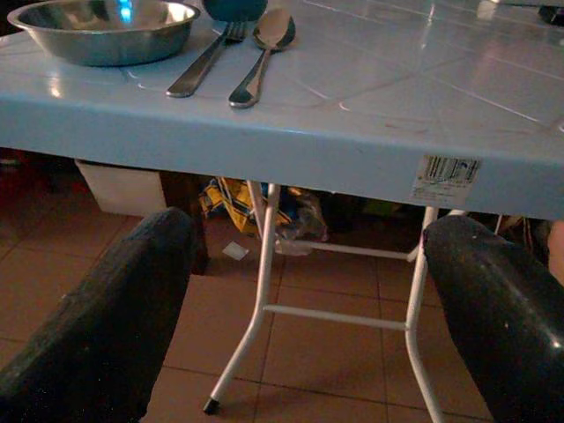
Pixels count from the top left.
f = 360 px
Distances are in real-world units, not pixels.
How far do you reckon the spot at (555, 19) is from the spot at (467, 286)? 60.9 cm
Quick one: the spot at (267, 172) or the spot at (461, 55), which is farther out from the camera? the spot at (461, 55)
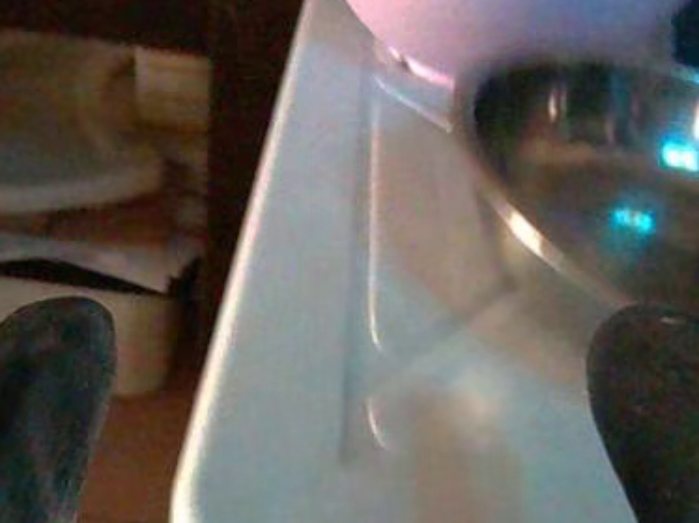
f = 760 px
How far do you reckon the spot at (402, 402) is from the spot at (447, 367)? 1.6 cm
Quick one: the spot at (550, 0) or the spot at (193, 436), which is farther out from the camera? the spot at (550, 0)
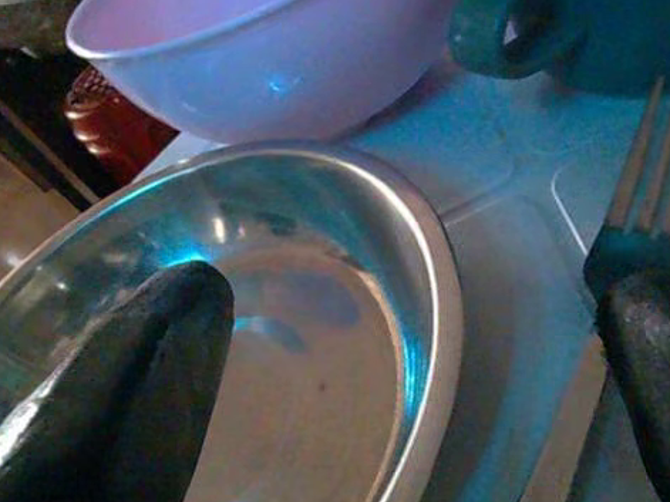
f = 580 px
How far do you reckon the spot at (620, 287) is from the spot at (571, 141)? 7.3 cm
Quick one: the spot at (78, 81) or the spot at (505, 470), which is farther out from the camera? the spot at (78, 81)
